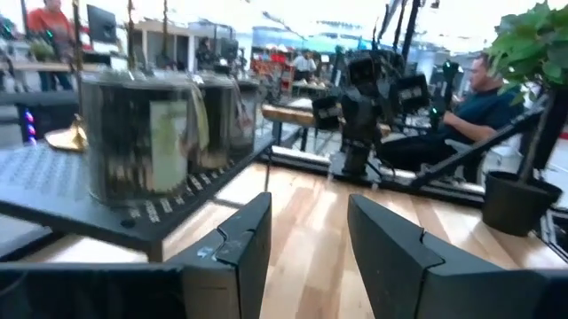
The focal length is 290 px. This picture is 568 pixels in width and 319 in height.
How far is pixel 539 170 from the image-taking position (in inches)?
23.12

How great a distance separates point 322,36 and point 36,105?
332.5cm

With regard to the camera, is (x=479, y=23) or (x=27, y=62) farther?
(x=479, y=23)

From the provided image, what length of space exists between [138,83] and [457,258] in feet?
0.682

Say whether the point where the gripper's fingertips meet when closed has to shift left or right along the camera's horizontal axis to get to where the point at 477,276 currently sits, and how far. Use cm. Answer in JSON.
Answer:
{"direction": "right", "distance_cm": 2.0}

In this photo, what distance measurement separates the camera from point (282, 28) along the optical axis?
3.938 m

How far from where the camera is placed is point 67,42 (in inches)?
117.73

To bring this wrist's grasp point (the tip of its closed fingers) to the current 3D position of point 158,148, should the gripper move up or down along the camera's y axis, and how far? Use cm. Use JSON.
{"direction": "up", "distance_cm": 3.0}

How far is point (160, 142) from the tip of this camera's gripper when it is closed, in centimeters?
15.4

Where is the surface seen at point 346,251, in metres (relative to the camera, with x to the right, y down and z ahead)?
(0.092, 0.134, 0.434)

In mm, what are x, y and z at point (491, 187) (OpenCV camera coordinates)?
(416, 50, 577)

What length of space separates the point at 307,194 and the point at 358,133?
19.1 centimetres

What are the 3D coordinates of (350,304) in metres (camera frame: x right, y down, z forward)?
(0.075, 0.165, 0.333)

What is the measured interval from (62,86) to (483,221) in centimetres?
395.6

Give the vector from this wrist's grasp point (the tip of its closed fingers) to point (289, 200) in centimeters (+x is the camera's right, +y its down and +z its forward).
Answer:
(-0.2, 5.8, 47.0)

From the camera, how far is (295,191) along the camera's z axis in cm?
62.2

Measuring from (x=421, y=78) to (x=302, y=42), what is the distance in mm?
3846

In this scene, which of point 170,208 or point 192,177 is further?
point 192,177

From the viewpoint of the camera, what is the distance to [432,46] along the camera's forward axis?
352.6cm

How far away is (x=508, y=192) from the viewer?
21.46 inches

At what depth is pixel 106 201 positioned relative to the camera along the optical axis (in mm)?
215

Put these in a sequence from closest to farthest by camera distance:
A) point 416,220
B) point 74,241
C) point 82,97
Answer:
point 82,97 < point 74,241 < point 416,220

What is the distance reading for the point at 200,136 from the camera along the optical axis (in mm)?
269

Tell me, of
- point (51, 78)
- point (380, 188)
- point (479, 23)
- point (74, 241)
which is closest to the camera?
point (74, 241)

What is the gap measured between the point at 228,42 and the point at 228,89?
3862 mm

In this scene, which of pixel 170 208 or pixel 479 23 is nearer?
pixel 170 208

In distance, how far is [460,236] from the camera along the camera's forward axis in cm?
52.7
